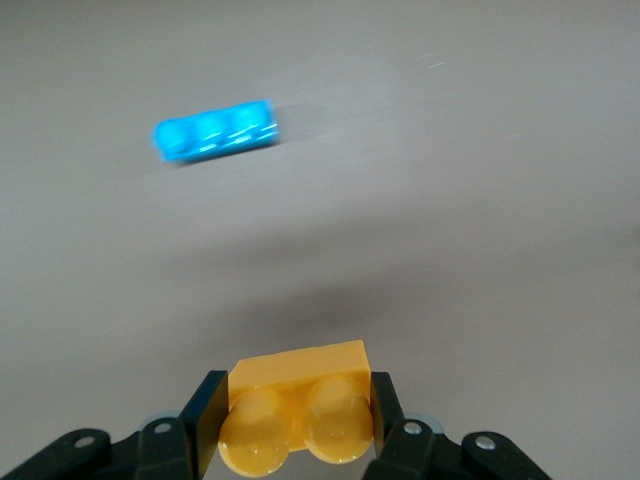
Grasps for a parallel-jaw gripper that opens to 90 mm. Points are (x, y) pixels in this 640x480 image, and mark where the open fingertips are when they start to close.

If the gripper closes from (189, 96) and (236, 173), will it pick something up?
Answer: Yes

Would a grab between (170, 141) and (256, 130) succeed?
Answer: No

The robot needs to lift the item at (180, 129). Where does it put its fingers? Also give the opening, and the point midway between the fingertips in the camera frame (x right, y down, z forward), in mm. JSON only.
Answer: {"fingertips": [[211, 103], [226, 163]], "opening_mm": 52, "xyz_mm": [-91, -96, 338]}

